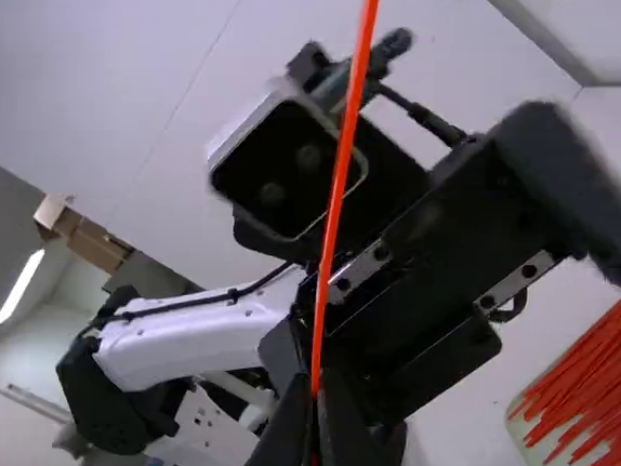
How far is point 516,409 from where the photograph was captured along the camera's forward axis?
0.52 metres

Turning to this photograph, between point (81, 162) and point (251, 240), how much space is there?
2.285 feet

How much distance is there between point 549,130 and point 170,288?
72.52 inches

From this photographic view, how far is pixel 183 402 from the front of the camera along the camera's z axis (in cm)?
40.1

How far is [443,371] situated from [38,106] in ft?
2.87

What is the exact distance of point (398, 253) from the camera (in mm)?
157

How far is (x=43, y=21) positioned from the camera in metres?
0.74

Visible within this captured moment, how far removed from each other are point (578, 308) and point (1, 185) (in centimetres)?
356.7

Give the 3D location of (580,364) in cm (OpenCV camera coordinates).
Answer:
(31.2, 15.3, 48.2)

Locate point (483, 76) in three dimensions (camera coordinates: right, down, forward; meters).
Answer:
(0.322, -0.293, 0.789)

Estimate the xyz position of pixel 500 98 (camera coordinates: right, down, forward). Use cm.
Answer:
(36.0, -25.5, 80.2)

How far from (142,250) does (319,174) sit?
0.81m

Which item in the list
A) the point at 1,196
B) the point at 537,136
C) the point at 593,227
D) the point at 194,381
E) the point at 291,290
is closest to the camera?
the point at 593,227

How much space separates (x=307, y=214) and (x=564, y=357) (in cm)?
49.3

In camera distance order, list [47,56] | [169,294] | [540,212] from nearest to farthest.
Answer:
1. [540,212]
2. [47,56]
3. [169,294]

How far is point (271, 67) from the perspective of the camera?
0.77 metres

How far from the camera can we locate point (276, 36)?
75.4cm

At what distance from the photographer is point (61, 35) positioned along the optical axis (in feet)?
2.44

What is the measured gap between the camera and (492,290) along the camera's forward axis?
0.542 ft

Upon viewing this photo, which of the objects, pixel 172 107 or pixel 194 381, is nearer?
pixel 194 381

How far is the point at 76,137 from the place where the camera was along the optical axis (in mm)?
797

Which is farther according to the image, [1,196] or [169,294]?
[1,196]

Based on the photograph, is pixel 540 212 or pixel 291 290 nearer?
pixel 540 212
